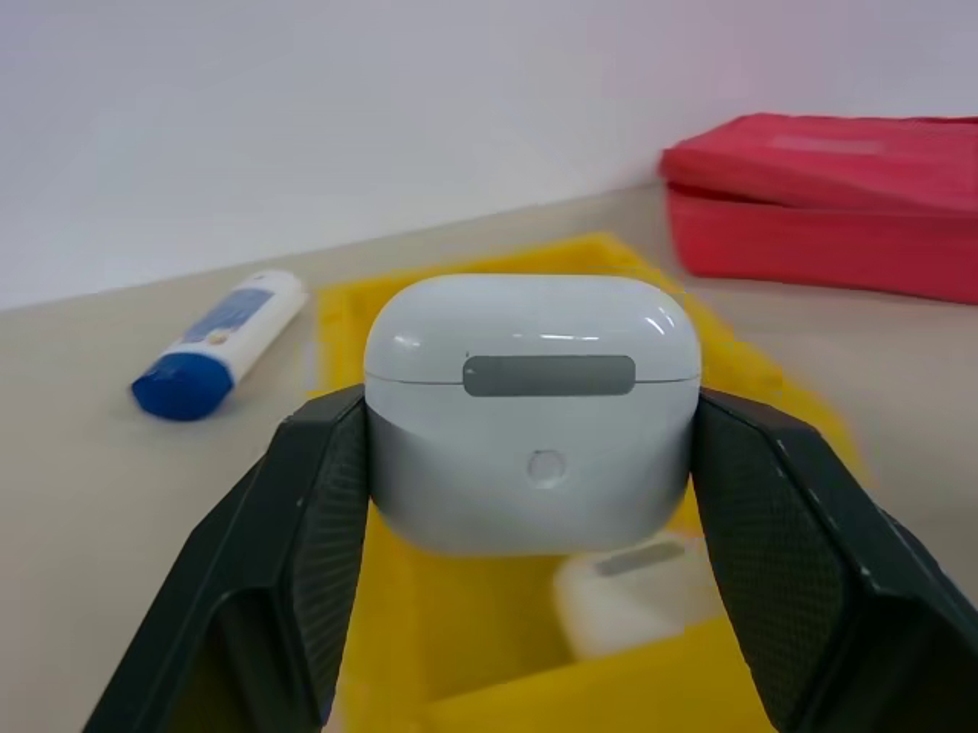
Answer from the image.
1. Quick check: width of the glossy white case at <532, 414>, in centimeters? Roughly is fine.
Approx. 5 cm.
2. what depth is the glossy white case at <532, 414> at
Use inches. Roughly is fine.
Approx. 3 in.
